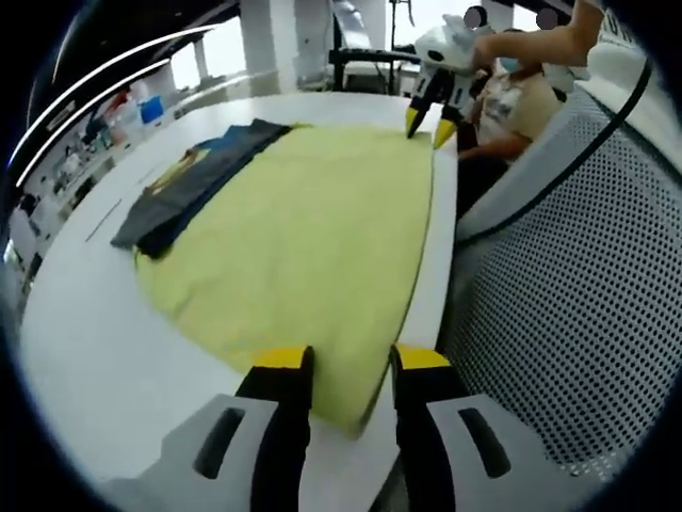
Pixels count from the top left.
**What depth does the camera see the point at column 372, row 431 at? Answer in a sentence.**
Relative to the camera, the point at column 372, row 431 sits at a depth of 3.6 in.

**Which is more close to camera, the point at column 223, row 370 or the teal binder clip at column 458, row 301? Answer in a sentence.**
I can't answer that: there isn't a teal binder clip in the photo.

**Depth of the pale yellow cloth garment at column 309, row 235 from the viewer? Answer in a sentence.**
Looking through the camera, the pale yellow cloth garment at column 309, row 235 is about 7.1 in away.

**What is the direct line distance between the point at column 263, row 312 and the point at column 530, row 203? Answer in a sentence.**
The point at column 263, row 312 and the point at column 530, row 203 sit about 7.5 in from each other.

